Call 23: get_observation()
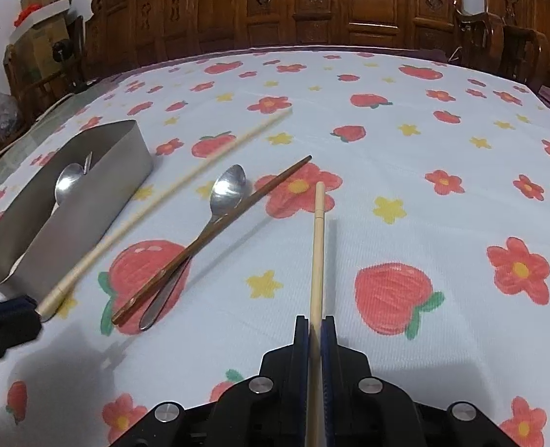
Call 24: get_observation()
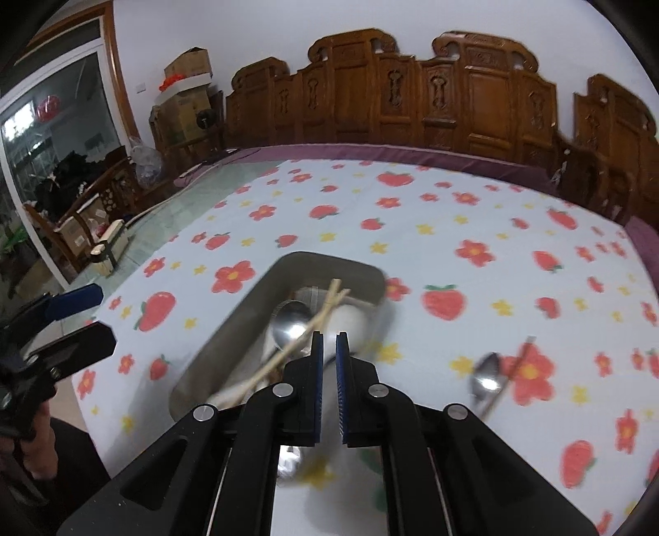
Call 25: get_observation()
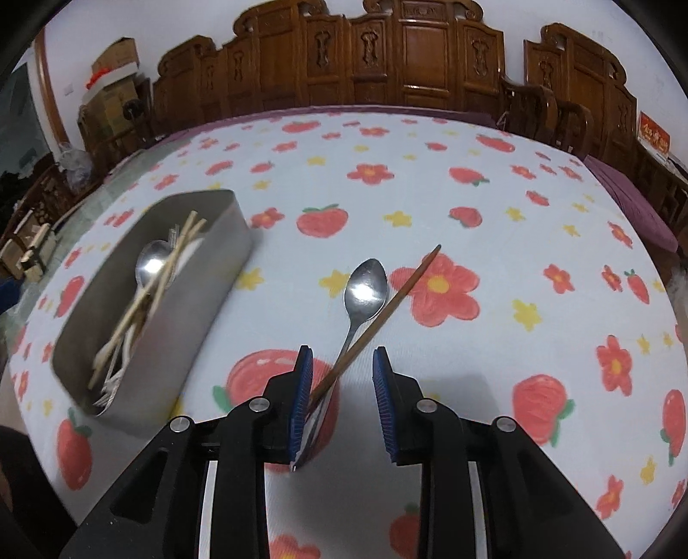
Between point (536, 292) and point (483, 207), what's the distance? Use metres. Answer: 0.117 m
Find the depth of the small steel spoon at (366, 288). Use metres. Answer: 0.171 m
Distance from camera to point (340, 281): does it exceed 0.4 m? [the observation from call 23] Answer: No
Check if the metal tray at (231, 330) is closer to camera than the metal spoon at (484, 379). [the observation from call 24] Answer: No
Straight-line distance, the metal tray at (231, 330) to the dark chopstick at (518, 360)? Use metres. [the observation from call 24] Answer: 0.282 m
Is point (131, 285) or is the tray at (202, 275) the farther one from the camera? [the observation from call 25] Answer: Point (131, 285)
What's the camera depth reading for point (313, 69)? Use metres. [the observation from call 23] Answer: 0.466 m
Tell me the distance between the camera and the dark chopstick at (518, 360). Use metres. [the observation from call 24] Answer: 0.188 m
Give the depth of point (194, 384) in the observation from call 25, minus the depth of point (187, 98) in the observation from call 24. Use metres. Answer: -1.147 m
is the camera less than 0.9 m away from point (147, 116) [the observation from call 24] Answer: No
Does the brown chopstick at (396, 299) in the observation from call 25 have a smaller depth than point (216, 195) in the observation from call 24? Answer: Yes
